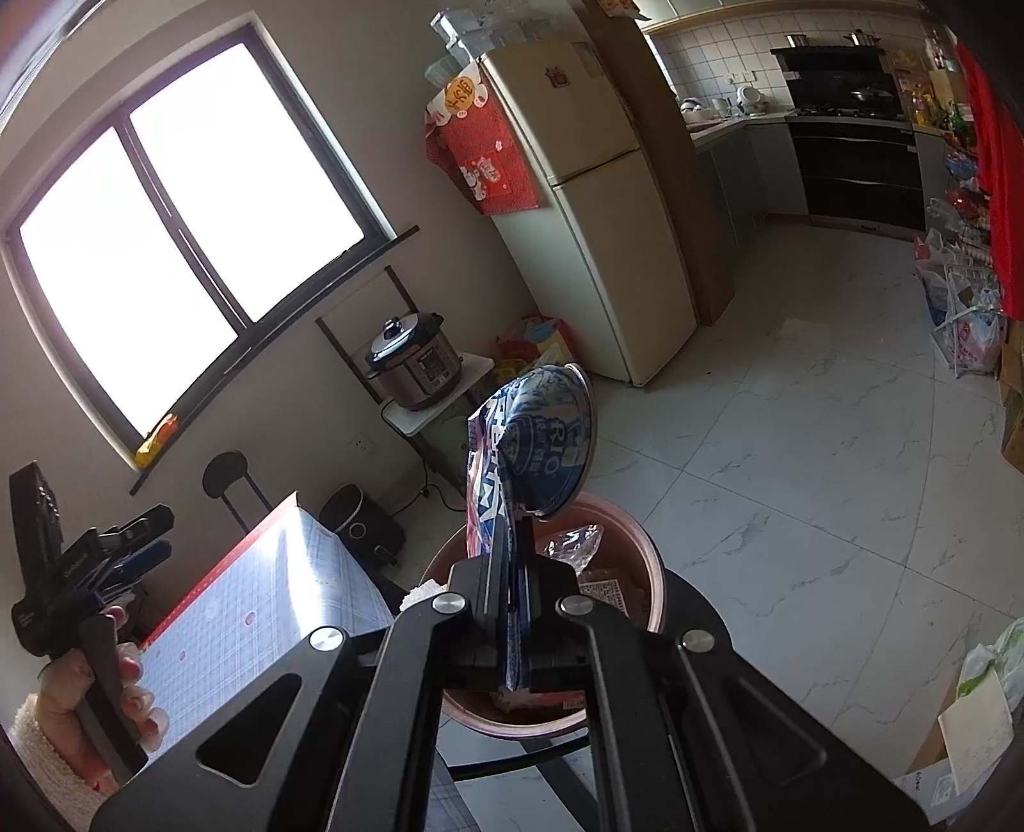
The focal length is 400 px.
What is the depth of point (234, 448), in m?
1.252
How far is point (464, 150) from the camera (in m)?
1.201
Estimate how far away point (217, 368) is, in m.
1.233
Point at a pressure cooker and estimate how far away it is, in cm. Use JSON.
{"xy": [414, 362], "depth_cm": 119.6}
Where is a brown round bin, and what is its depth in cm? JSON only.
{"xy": [627, 550], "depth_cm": 36.6}
